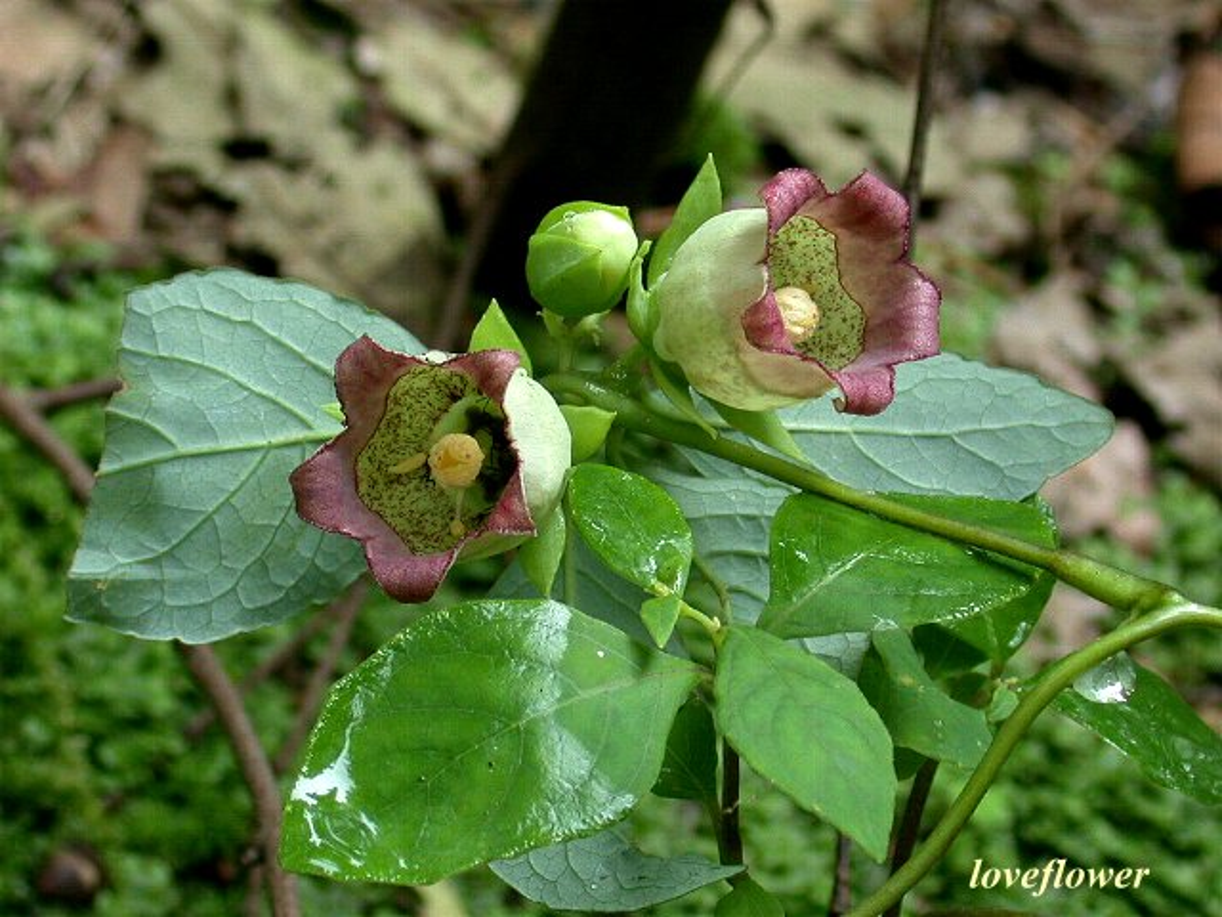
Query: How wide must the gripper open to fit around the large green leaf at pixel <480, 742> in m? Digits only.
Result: 0.026
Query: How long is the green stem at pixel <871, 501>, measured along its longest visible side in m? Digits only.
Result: 0.077
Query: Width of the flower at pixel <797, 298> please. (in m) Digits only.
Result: 0.028
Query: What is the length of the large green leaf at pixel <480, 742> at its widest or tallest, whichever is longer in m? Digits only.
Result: 0.045
